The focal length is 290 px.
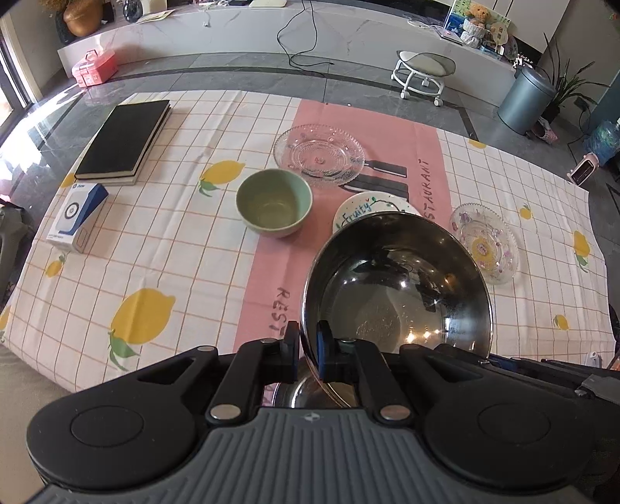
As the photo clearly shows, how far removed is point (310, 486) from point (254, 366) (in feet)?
0.158

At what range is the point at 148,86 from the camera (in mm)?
1182

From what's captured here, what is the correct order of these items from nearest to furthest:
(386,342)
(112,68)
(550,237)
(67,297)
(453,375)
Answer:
(453,375)
(386,342)
(67,297)
(550,237)
(112,68)

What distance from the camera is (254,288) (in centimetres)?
35.4

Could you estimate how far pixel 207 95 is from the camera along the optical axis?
0.520 metres

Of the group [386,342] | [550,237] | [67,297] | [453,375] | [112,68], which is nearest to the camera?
[453,375]

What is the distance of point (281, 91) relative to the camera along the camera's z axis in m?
1.168

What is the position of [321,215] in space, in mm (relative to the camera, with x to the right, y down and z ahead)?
(14, -62, 408)

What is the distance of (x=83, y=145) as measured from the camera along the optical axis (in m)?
0.988

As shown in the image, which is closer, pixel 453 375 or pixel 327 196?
pixel 453 375

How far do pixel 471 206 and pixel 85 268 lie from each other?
0.627 m

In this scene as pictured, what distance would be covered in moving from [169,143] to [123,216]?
0.163 meters

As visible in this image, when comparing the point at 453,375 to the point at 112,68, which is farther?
the point at 112,68

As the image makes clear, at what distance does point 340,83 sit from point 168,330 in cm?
136.7

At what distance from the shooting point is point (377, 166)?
0.461 metres

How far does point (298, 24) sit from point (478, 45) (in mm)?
1040

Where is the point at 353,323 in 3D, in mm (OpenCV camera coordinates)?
(26, 40, 179)

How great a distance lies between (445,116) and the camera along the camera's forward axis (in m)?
1.215

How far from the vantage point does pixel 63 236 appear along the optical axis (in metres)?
0.323

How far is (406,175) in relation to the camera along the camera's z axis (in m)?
0.461

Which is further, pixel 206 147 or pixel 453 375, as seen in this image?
pixel 206 147

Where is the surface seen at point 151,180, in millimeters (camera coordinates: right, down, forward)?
(-265, -130, 413)

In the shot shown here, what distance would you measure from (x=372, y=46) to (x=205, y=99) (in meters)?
1.222
